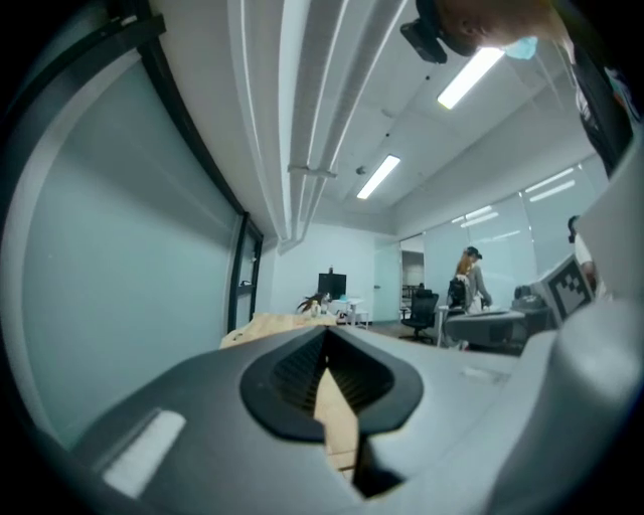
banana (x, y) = not in the image
pixel of the table = x=264, y=324
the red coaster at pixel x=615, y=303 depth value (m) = not found
